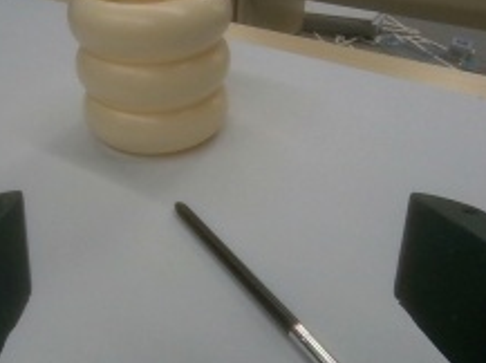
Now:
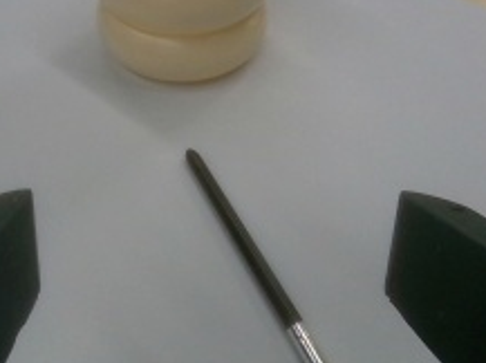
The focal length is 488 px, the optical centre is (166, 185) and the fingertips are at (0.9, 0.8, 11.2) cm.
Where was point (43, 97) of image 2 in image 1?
[39, 175]
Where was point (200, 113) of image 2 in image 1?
[181, 176]
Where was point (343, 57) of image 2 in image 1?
[299, 124]
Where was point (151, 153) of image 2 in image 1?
[141, 210]
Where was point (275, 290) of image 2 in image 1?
[273, 304]
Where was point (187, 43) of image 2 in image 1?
[162, 119]
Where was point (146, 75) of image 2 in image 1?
[130, 150]
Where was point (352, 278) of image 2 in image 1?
[348, 288]
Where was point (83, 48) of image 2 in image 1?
[72, 136]
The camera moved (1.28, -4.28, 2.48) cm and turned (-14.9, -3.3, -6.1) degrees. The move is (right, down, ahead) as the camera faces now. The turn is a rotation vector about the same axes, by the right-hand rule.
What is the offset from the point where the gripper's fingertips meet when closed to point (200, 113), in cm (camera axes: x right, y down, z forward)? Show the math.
Match in image 1: (181, 176)
Lens distortion: small
With the camera's turn undone = (181, 176) rotated by (14.9, 3.3, 6.1) degrees = (218, 49)
Parallax in y = 49 - 113 = -64 px
Pixels from centre = 49 - 185 = -136 px
Depth = (focal length · move down - pixels from centre · move ahead) / parallax = (488 · (-4.28) - (-136) · 2.48) / (-64) = (-2088.64 - (-337.28)) / (-64) = -1751.36 / (-64) = 27.4 cm
Right of the camera = (x - centre x) · depth / focal length = (200 - 166) · 27.4 / 488 = 1.9 cm
Down from the camera = (y - centre y) · depth / focal length = (113 - 185) · 27.4 / 488 = -4.0 cm
Offset = (right, down, depth) - fingertips = (1.9, -4.0, 27.4) - (0.9, 0.8, 11.2) = (1.0, -4.8, 16.2) cm
If I closed now, would that point be between the fingertips? no
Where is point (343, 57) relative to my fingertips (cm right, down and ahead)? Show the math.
Match in image 1: (299, 124)
Lens distortion: small
With the camera's turn undone = (299, 124) rotated by (14.9, 3.3, 6.1) degrees = (353, 3)
Parallax in y = 3 - 57 = -54 px
Pixels from centre = 3 - 185 = -182 px
Depth = (focal length · move down - pixels from centre · move ahead) / parallax = (488 · (-4.28) - (-182) · 2.48) / (-54) = (-2088.64 - (-451.36)) / (-54) = -1637.28 / (-54) = 30.3 cm
Right of the camera = (x - centre x) · depth / focal length = (343 - 166) · 30.3 / 488 = 11.0 cm
Down from the camera = (y - centre y) · depth / focal length = (57 - 185) · 30.3 / 488 = -7.9 cm
Offset = (right, down, depth) - fingertips = (11.0, -7.9, 30.3) - (0.9, 0.8, 11.2) = (10.1, -8.7, 19.1) cm
If I closed now, would that point be between the fingertips? no
